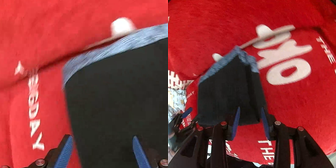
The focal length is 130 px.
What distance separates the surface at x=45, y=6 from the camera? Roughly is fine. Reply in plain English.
It's 22 cm away.
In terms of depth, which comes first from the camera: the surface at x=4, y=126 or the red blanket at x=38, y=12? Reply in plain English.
Going with the red blanket at x=38, y=12.
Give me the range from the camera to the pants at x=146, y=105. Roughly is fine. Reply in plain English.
Its depth is about 16 cm.
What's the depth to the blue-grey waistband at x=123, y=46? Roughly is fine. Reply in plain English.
23 cm, roughly.
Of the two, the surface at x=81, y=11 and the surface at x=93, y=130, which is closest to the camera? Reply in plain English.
Closer: the surface at x=93, y=130
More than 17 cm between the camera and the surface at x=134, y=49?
yes
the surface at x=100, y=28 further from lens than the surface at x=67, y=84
yes
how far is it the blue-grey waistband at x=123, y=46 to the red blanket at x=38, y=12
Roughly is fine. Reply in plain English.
Just about 18 cm.
